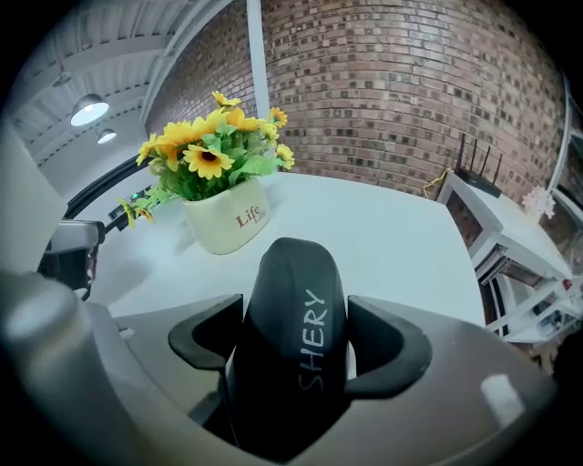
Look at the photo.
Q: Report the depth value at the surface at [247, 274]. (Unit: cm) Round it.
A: It's about 15 centimetres away.
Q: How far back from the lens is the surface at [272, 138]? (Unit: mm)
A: Around 172 millimetres.
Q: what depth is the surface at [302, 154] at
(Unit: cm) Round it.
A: Around 97 centimetres.
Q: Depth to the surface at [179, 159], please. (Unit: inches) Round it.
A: The surface at [179, 159] sits about 5 inches away.
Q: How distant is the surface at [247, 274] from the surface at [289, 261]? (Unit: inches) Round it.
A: They're about 3 inches apart.
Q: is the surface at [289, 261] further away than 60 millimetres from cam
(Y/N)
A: Y.
